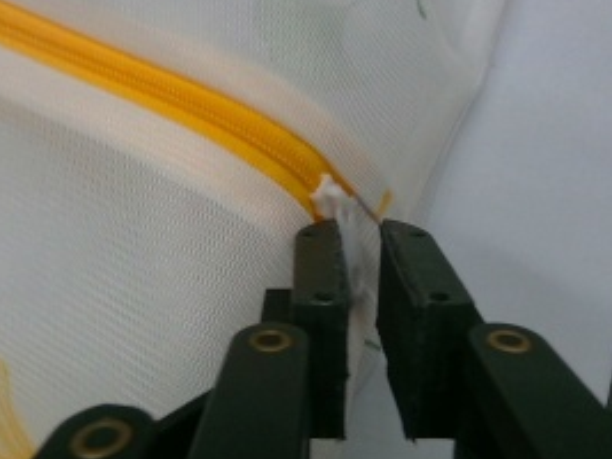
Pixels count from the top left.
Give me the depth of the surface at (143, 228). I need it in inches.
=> 4.0
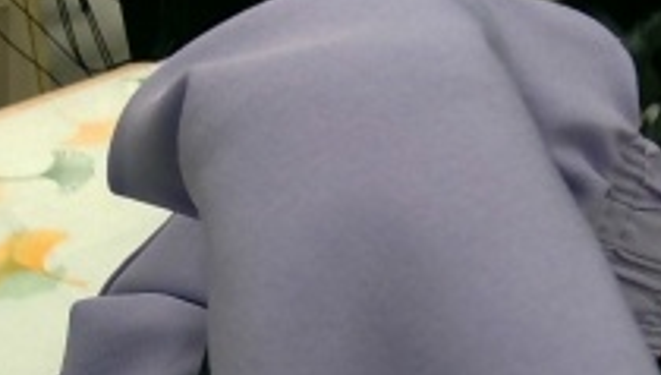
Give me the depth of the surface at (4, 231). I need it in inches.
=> 14.7
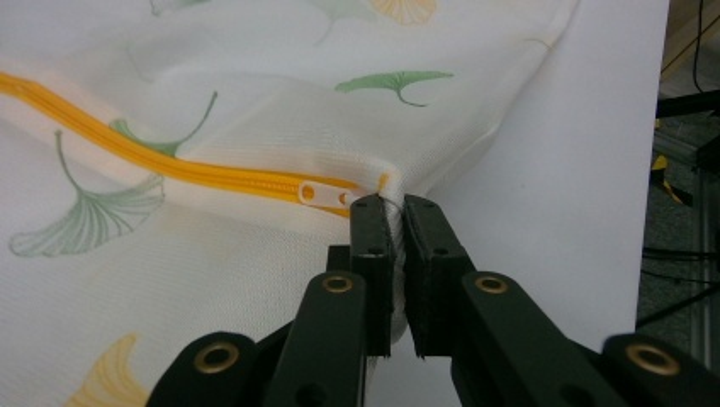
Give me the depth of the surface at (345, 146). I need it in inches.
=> 5.0
